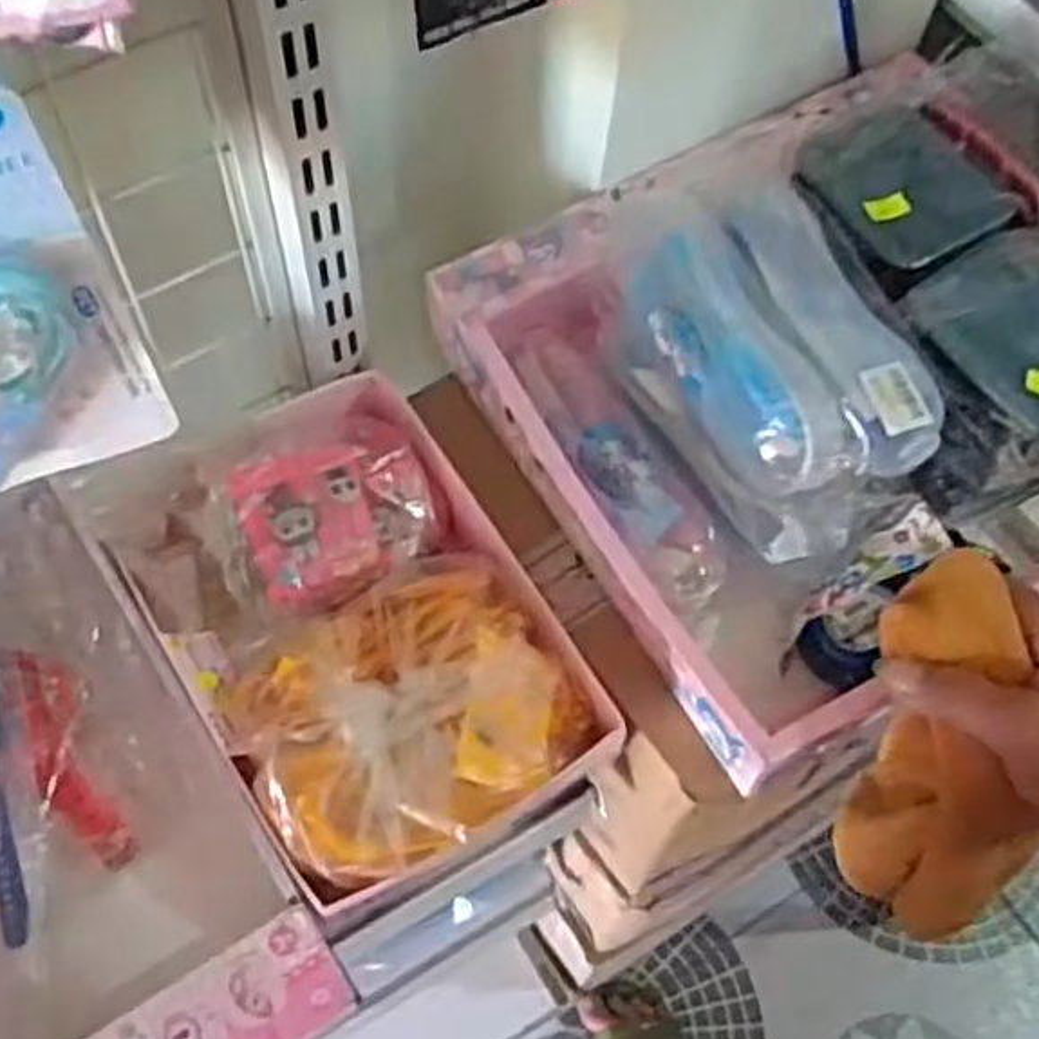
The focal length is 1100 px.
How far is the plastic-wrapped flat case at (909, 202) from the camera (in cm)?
54.8
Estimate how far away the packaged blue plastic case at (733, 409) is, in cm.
53.7
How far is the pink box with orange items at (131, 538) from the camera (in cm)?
53.3
